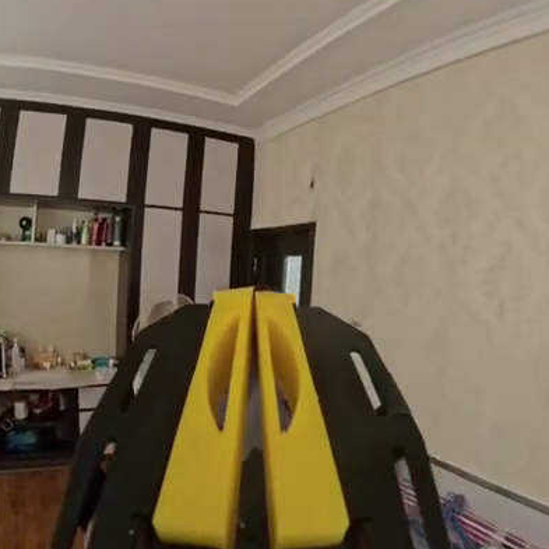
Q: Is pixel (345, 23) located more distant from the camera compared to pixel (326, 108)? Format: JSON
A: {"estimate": false}
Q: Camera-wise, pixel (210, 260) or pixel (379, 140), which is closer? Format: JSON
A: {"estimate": "pixel (379, 140)"}
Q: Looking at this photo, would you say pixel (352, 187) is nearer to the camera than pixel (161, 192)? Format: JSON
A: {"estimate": true}
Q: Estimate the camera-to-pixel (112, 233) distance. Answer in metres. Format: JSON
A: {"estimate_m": 3.51}
